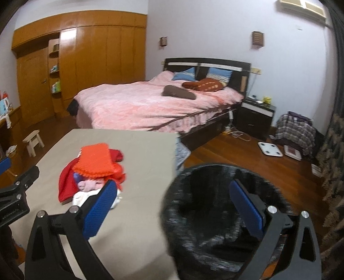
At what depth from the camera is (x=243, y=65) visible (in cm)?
168.5

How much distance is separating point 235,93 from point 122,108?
163.3 centimetres

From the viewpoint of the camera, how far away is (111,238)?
201 mm

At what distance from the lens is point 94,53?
226.7 centimetres

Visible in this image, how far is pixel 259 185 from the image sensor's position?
0.346 meters

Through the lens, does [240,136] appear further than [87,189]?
Yes

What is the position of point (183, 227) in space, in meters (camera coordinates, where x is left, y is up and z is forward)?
(-0.019, -0.154, 0.206)

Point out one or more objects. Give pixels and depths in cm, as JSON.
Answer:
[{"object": "black bag", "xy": [219, 211], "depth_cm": 36.7}]

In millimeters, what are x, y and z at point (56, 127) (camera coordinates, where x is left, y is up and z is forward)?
(2189, 246, 1896)

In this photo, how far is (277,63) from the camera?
1.303 meters

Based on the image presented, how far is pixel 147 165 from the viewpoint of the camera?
1.353 ft

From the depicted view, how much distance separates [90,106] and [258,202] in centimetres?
107.1

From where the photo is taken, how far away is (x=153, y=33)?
2.729 meters

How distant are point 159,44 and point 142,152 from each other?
3259mm

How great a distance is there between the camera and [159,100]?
102.8cm

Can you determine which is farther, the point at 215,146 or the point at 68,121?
the point at 68,121

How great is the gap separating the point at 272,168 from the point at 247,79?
1.372 meters

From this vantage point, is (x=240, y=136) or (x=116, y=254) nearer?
(x=116, y=254)
